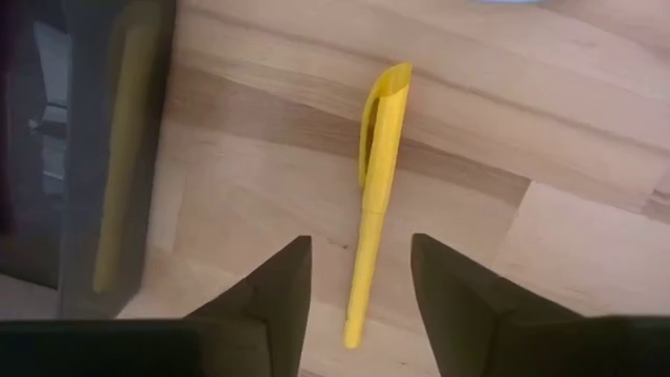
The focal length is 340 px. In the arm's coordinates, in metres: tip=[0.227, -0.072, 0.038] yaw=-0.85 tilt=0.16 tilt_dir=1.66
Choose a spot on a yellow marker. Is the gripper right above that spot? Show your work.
Yellow marker: pixel (377, 199)
Spot straight below the gripper: (368, 205)
Gap right in the image ≈ 0.004 m
Gap up in the image ≈ 0.003 m
Image right, in the arm's axes = (cos(yaw), sin(yaw)) = (cos(-0.85), sin(-0.85)) = (0.660, -0.751)
Image up, in the arm's axes = (-sin(yaw), cos(yaw)) = (0.751, 0.660)
Move = gap right × image right + gap up × image up = 0.004 × (0.660, -0.751) + 0.003 × (0.751, 0.660) = (0.005, -0.001) m
New position = tip + move = (0.227, -0.072) + (0.005, -0.001) = (0.232, -0.073) m
Length of the move = √(0.005² + (-0.001)²) = 0.005 m
Lined up (within 0.02 m)? 0.005 < 0.02, so yes
